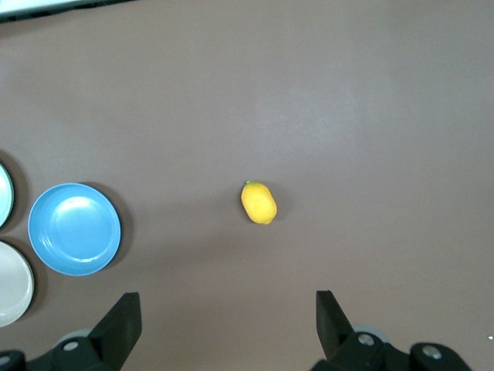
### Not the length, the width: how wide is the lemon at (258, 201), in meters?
0.058

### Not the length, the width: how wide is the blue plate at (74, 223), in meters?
0.190

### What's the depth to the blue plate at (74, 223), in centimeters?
62.5

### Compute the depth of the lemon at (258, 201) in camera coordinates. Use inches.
22.2

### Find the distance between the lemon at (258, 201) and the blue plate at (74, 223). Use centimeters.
39.3

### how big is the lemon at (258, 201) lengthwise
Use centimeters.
9.3

